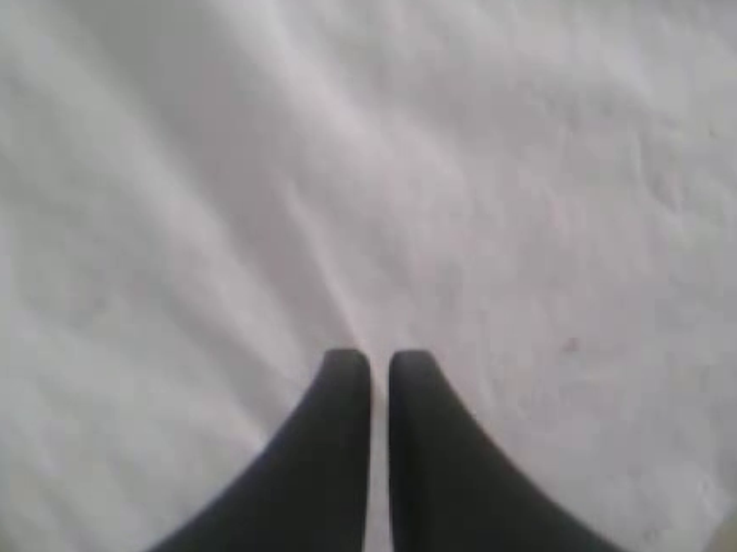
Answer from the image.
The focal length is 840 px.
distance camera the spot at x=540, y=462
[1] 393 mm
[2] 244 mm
2
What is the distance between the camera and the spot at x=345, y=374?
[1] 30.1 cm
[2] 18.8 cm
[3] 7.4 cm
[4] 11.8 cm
4
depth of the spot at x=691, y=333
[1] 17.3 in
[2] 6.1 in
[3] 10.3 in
3
